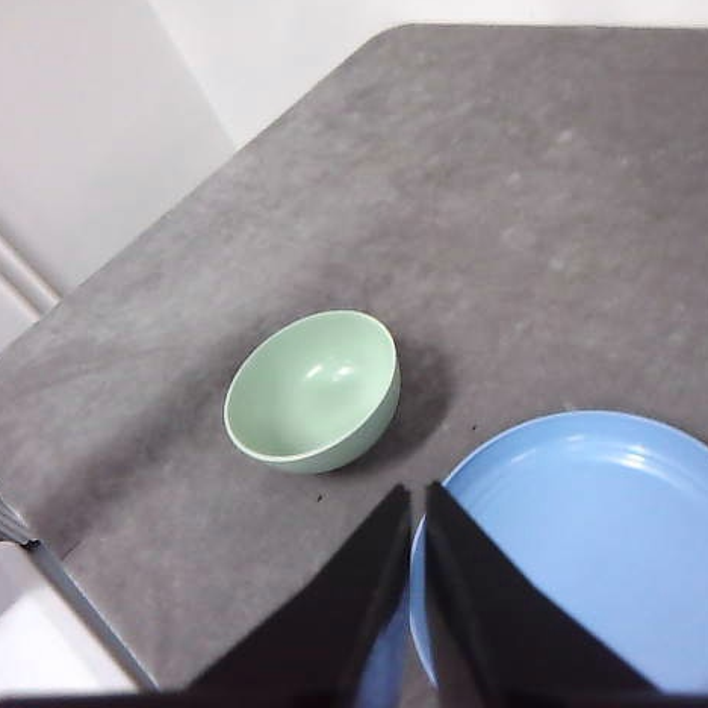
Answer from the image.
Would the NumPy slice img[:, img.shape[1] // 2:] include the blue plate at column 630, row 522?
yes
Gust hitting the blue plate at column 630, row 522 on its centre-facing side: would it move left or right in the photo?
right
